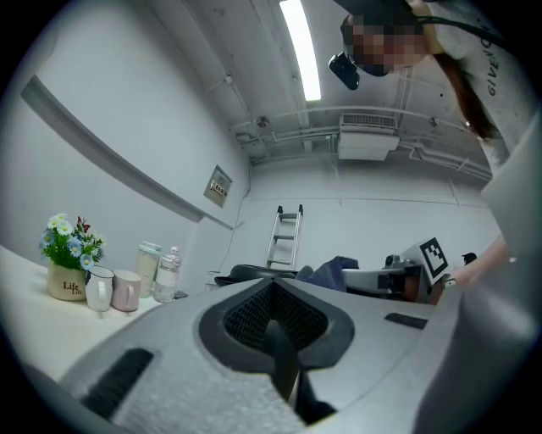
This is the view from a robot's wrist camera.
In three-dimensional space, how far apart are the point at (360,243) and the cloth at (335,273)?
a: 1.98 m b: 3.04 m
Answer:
a
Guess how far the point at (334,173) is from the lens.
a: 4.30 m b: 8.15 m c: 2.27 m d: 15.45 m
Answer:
c
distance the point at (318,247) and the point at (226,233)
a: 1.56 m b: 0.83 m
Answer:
a
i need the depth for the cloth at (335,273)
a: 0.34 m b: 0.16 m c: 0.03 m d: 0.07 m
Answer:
b
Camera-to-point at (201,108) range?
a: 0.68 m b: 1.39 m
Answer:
b
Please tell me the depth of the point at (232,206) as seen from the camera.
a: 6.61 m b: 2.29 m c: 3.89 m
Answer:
b
